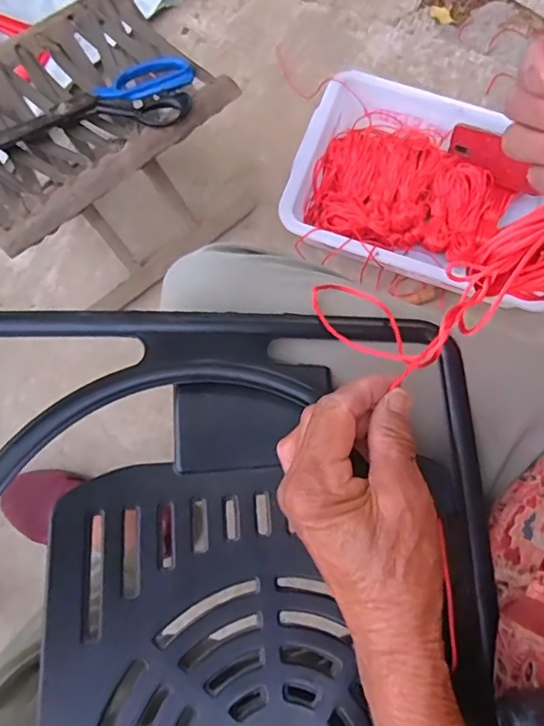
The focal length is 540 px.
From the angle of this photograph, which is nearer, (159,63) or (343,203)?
(159,63)

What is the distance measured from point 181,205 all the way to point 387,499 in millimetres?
686

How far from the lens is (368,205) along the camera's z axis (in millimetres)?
830

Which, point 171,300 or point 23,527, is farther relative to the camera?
point 23,527

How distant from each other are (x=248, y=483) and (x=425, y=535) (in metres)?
0.128

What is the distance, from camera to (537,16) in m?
1.023

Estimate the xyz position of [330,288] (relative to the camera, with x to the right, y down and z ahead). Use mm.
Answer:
(41, -52, 365)

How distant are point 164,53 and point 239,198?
11.49 inches

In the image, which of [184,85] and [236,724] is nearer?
[236,724]

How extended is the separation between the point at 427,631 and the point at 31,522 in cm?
61.6

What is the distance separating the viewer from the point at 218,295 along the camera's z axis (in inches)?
13.80

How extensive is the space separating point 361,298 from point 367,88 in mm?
631

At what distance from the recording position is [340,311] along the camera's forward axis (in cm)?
35.3

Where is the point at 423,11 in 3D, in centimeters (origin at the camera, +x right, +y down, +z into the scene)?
(30.6, -70.9, 103.8)

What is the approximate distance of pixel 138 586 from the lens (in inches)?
12.19

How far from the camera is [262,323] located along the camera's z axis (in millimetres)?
345

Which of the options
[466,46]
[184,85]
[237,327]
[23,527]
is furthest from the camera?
[466,46]

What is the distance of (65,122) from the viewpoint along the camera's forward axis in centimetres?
63.3

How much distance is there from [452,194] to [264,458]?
67.5 cm

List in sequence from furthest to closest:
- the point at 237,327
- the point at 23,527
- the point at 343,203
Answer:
1. the point at 343,203
2. the point at 23,527
3. the point at 237,327

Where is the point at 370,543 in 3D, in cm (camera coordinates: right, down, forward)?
(4.3, 7.6, 23.5)

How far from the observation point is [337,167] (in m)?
0.833

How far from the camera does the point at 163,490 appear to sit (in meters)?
0.327
